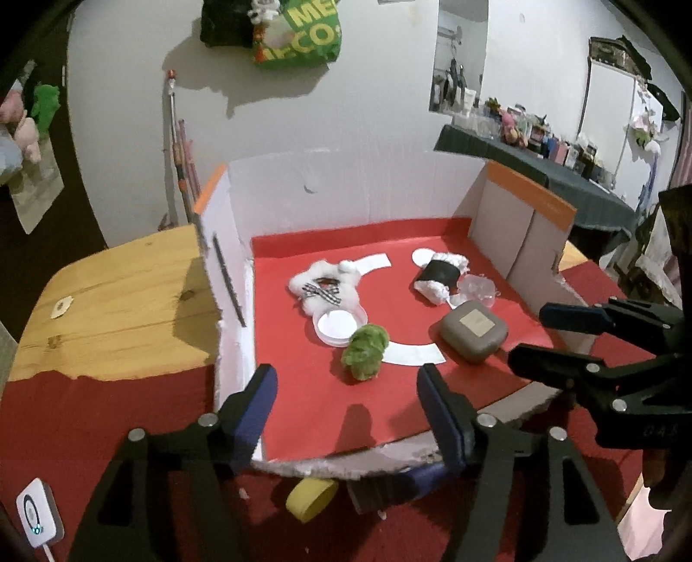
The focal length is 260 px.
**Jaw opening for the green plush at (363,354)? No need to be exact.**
about 2 cm

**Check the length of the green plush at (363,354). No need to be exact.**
about 4 cm

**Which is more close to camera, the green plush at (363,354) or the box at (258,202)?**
the green plush

